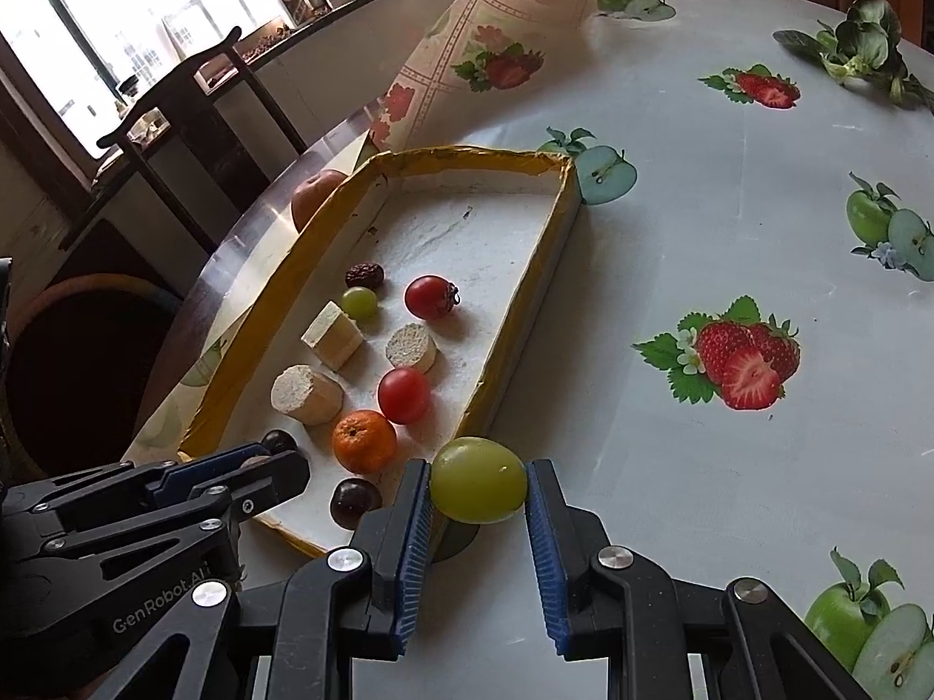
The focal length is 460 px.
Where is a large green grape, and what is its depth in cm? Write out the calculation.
Location: (479, 479)
Edge pixels: (479, 437), (479, 525)
Apparent span = 525 − 437 = 88 px
Physical span ≈ 2.3 cm
Depth = focal length × physical span ÷ apparent span = 460 × 2.3 ÷ 88 = 12.0 cm
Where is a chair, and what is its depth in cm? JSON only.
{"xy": [190, 91], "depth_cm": 81.8}
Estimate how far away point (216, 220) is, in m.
1.035
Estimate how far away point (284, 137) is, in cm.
107.1
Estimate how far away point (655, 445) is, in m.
0.208
